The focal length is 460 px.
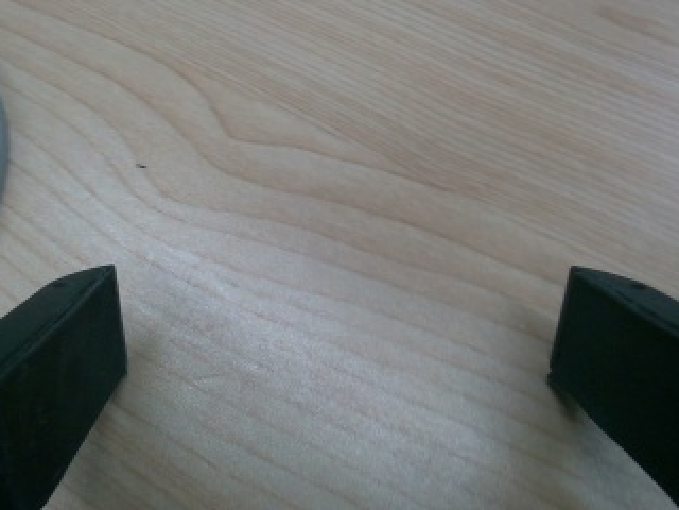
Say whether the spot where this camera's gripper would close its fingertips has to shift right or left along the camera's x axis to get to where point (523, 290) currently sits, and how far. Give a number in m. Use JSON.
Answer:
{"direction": "right", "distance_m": 0.043}

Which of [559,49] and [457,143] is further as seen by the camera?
[559,49]

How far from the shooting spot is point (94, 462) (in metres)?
0.085

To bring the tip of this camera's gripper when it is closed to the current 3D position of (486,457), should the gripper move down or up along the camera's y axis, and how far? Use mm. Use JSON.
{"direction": "down", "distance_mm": 33}

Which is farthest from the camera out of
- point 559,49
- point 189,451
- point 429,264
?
point 559,49

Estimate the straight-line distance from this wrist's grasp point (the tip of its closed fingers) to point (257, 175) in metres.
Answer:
0.034

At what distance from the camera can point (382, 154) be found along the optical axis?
0.124 metres

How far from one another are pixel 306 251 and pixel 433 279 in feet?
0.098

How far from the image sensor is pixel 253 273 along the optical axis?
105 mm

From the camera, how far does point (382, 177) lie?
0.395ft

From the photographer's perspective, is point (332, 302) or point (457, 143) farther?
point (457, 143)

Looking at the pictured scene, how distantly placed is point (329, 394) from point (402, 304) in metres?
0.026

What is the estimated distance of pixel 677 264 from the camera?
0.115 m

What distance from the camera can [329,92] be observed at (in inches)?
5.23

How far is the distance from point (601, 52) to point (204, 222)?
13.1 centimetres

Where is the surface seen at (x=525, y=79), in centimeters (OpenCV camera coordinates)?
(5.4, -5.2, 14.0)

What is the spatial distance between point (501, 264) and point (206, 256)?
2.72 inches

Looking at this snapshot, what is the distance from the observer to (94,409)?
71 millimetres

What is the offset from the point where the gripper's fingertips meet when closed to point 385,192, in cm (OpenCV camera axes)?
(1.3, -2.2, 0.6)

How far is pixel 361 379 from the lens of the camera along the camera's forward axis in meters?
0.097

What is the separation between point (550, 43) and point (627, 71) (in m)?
0.023

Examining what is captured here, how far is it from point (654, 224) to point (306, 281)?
0.285 feet

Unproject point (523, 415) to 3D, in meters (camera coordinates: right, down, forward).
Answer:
(0.037, 0.032, 0.096)

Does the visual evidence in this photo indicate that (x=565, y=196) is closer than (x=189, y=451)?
No

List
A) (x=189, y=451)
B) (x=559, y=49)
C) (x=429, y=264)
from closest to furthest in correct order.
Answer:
(x=189, y=451) → (x=429, y=264) → (x=559, y=49)

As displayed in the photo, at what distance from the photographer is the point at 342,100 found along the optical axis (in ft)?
0.432

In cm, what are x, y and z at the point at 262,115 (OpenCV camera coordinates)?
(-2.2, -3.9, 12.7)
